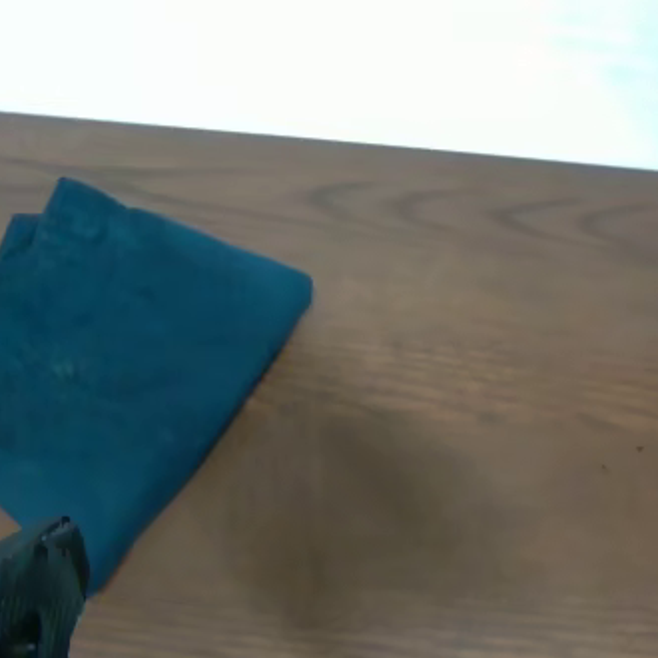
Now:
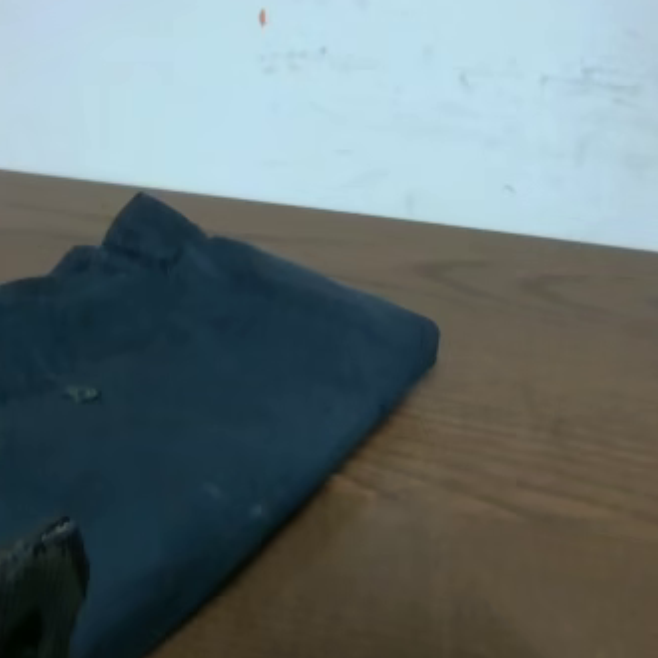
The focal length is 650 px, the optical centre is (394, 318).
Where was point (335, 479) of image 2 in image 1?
[247, 401]
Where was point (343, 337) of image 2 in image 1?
[241, 297]
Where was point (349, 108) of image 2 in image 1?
[227, 44]
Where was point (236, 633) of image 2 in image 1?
[195, 509]
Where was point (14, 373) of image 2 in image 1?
[12, 362]
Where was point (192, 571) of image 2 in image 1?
[164, 484]
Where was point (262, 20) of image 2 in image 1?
out of view
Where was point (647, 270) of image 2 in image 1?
[487, 177]
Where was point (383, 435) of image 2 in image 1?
[277, 361]
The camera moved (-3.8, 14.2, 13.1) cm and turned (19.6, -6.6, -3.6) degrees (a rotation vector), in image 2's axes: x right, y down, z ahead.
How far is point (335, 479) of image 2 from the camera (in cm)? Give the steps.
Same point in image 1: (247, 401)
Lens distortion: small
With the camera's turn undone = (247, 401) rotated by (-19.6, 6.6, 3.6) degrees = (300, 635)
Shift in y = 635 - 479 = 156 px
Pixels from centre = 635 - 318 = 317 px
Depth = (focal length · move down - pixels from centre · move ahead) / shift = (650 · 14.2 - 317 · 13.1) / 156 = (9230 - 4152.7) / 156 = 5077.3 / 156 = 32.5 cm
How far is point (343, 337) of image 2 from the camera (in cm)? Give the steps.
Same point in image 1: (241, 297)
Lens distortion: small
With the camera's turn undone = (241, 297) rotated by (-19.6, 6.6, 3.6) degrees = (308, 516)
Shift in y = 516 - 337 = 179 px
Pixels from centre = 516 - 318 = 198 px
Depth = (focal length · move down - pixels from centre · move ahead) / shift = (650 · 14.2 - 198 · 13.1) / 179 = (9230 - 2593.8) / 179 = 6636.2 / 179 = 37.1 cm
